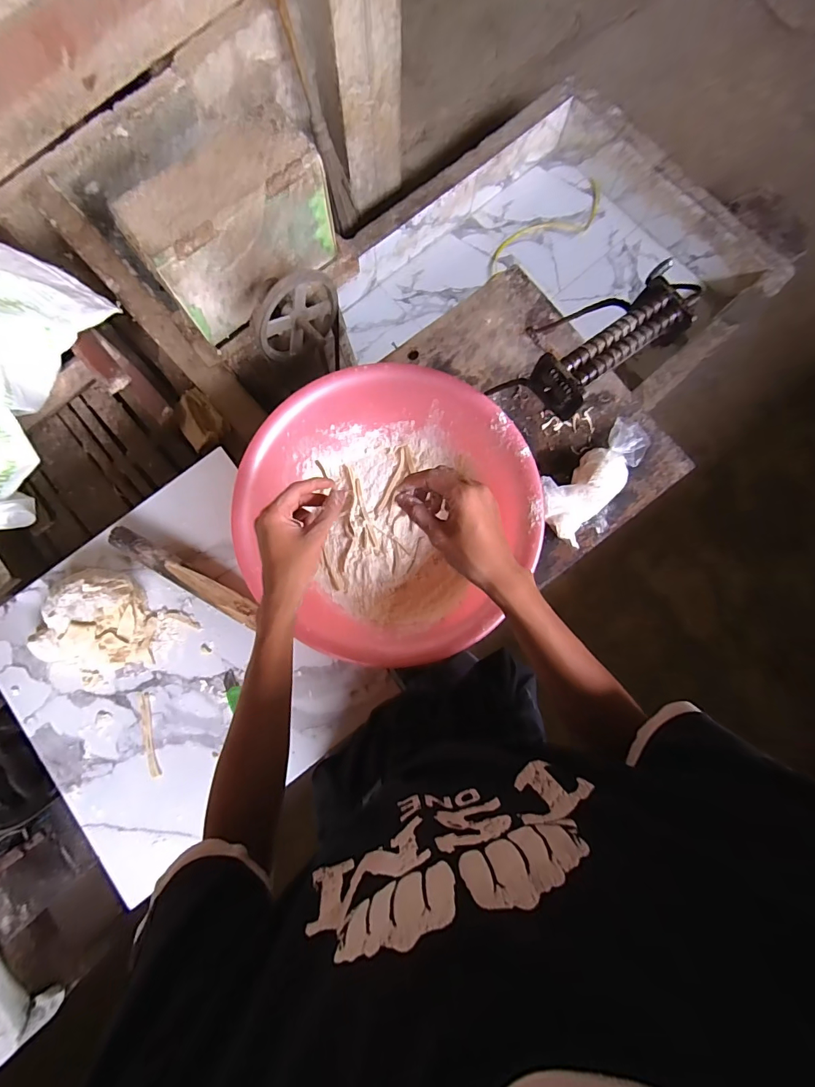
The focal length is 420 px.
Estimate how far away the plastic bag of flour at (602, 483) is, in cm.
67.0
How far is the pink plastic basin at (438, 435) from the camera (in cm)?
62.8
